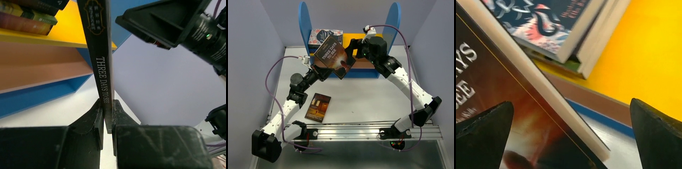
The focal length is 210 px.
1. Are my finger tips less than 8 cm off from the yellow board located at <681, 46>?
No
